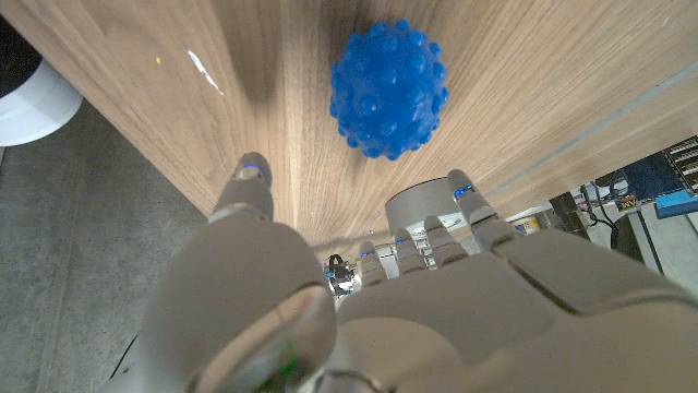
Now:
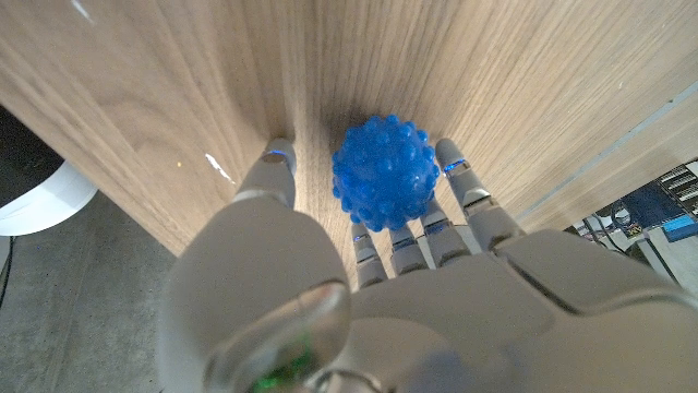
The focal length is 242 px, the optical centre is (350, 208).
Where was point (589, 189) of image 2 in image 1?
[596, 152]
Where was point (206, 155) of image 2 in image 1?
[189, 52]
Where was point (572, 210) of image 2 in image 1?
[571, 174]
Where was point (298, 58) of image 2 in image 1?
out of view
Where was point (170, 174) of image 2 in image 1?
[149, 72]
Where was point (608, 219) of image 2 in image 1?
[605, 190]
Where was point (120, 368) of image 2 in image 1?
[122, 289]
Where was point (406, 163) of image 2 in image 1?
[412, 76]
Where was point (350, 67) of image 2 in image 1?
out of view
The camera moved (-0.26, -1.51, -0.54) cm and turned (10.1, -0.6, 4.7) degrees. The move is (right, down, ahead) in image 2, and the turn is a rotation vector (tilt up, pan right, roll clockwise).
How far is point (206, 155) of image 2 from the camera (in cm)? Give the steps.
Same point in image 1: (189, 52)
Lens distortion: small, but non-square pixels can throw off triangulation
Depth ≈ 13.9 cm
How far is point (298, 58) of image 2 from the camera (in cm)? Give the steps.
Same point in image 1: out of view, so can't triangulate
Depth ≈ 10.9 cm
